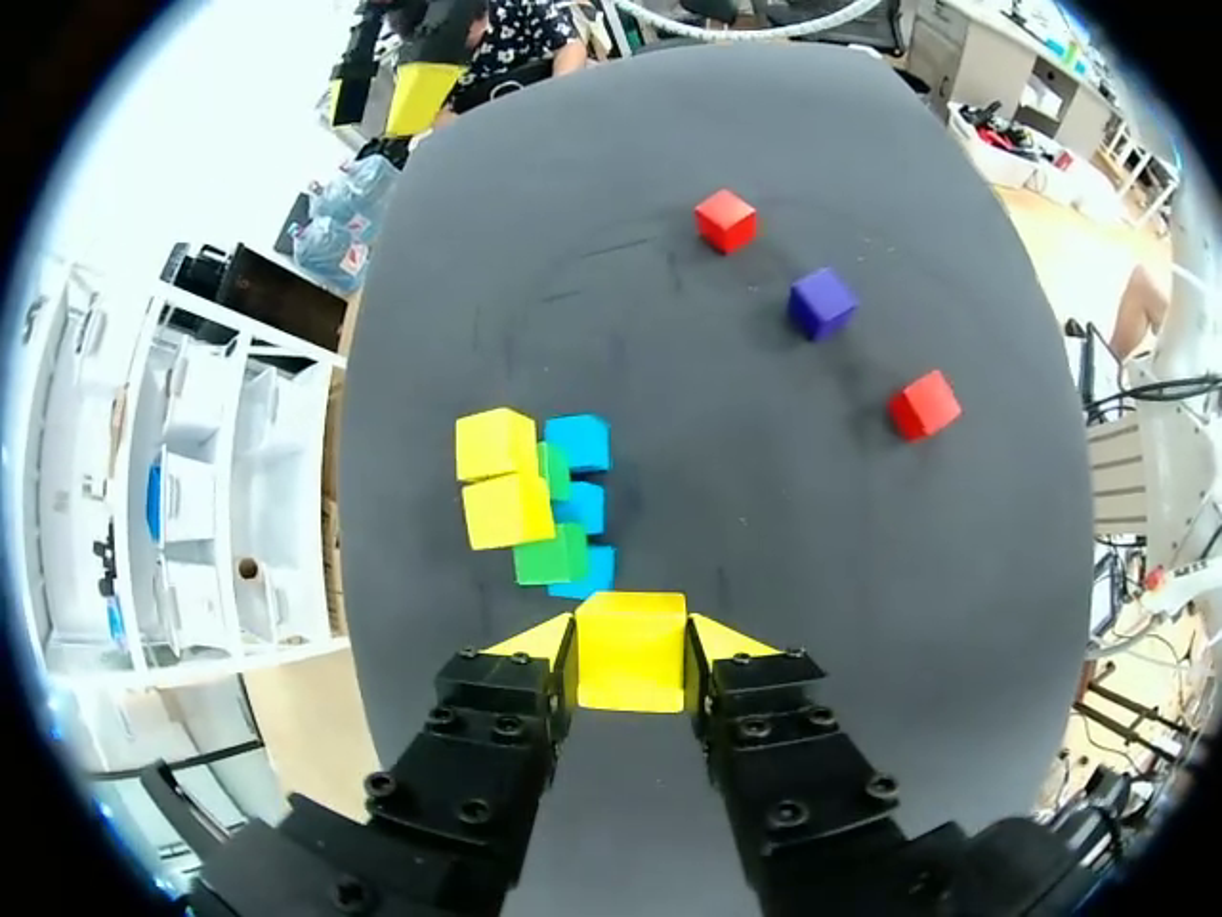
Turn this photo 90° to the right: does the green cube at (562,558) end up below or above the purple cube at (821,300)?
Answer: above
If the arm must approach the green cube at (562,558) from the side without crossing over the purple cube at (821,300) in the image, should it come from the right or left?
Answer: left
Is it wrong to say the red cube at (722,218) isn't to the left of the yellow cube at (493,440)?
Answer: no
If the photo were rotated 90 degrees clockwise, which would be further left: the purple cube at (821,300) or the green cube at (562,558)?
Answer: the green cube
